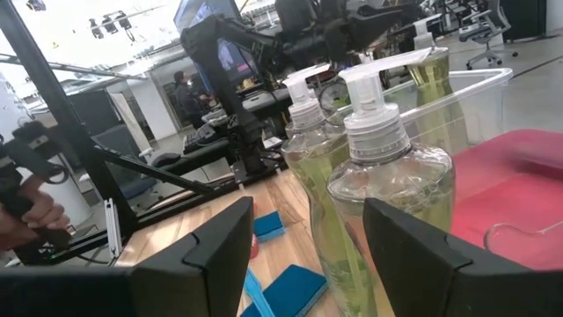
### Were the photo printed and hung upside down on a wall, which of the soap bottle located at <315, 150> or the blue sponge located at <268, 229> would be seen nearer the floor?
the soap bottle

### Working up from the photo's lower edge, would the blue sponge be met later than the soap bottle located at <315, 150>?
no

